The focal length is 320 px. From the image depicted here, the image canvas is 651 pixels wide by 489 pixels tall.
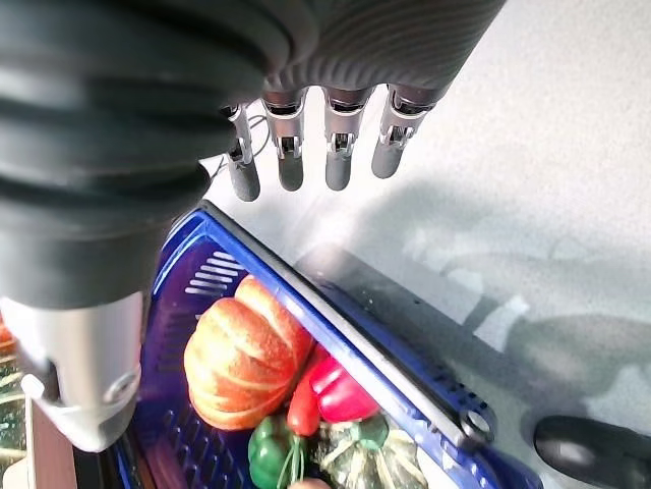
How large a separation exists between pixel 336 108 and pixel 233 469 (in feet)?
1.542

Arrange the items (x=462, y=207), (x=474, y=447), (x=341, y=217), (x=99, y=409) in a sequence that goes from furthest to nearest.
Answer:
(x=341, y=217) > (x=462, y=207) > (x=474, y=447) > (x=99, y=409)

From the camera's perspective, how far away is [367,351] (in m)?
0.221

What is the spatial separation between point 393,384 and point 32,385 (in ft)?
0.607

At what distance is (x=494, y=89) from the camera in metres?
0.628

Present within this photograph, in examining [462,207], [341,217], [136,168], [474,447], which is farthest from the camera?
[341,217]

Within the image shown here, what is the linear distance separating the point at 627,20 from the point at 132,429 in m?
0.971

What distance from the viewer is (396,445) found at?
0.383 m

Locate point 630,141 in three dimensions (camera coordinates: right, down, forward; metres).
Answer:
(0.489, -0.180, 0.490)

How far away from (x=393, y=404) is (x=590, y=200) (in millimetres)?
522

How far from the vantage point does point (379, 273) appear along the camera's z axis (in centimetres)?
67.7

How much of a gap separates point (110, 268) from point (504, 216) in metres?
0.638

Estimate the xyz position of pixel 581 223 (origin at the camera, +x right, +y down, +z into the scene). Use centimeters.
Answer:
(42.3, -5.6, 50.6)

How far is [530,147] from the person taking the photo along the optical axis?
56.9 cm

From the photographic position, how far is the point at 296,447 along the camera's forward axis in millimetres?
404

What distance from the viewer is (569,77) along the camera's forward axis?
55.8 cm

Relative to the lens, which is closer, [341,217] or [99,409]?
[99,409]

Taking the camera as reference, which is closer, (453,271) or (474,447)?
(474,447)

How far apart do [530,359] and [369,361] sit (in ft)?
1.382

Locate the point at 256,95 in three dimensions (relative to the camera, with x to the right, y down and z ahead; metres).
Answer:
(-0.010, -0.032, 0.064)

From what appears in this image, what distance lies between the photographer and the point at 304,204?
33.57 inches

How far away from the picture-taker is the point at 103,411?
7.6 centimetres

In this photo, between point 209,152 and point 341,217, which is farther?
point 341,217
